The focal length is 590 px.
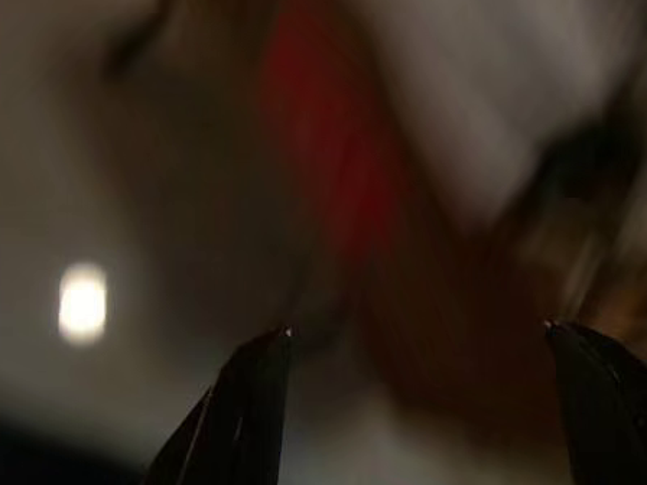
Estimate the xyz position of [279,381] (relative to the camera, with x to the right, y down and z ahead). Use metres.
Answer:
(-0.008, 0.024, 0.102)

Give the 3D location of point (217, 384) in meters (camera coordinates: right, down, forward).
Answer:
(-0.016, 0.021, 0.089)

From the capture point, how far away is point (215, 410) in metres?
0.08

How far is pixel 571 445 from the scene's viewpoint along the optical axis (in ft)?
0.31

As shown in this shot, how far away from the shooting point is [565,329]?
0.322 feet

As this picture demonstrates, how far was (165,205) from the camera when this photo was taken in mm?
841

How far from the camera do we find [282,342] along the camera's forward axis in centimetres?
10.8

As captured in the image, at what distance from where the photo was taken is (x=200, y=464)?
0.242 feet

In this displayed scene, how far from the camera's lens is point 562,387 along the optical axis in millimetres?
96

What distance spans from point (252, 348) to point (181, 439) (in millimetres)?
23

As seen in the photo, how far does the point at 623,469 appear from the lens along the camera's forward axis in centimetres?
7.4

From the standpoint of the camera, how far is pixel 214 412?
0.270ft

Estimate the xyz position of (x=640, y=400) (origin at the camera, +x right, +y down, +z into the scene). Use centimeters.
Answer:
(4.4, 2.2, 7.8)
